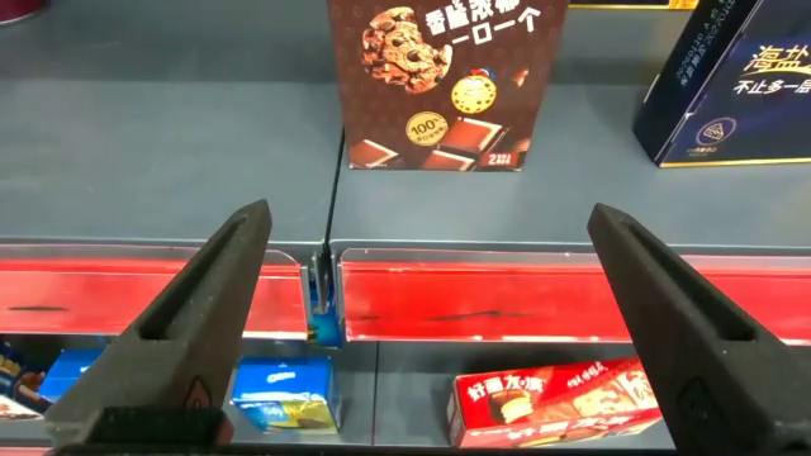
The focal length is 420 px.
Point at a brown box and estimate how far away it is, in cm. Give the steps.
Pixel: (444, 58)
Opposite edges: (340, 85), (545, 85)
Span in pixels = 545 - 340 = 205 px
Actual span ≈ 9.2 cm
Distance = focal length * actual span / span in pixels = 420 * 9.2 / 205 = 18.8 cm
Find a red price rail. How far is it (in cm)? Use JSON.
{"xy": [463, 297], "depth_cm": 19.6}
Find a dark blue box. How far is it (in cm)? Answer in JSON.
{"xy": [725, 113], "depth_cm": 19.8}
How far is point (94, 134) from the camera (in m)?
0.239
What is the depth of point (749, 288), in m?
0.198
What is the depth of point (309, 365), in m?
0.447
